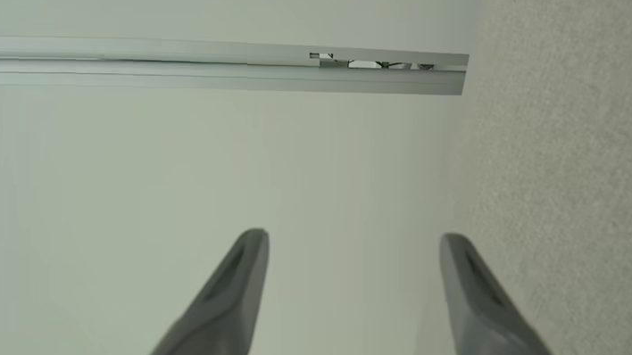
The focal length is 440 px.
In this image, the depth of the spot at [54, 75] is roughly 69.1 cm.
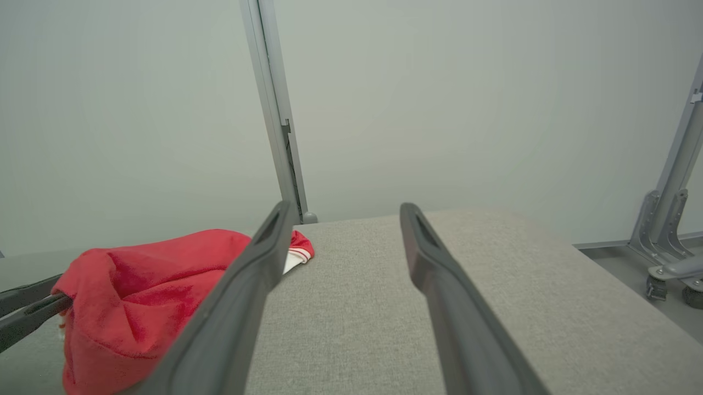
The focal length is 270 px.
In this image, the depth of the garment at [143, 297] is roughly 22.2 cm.
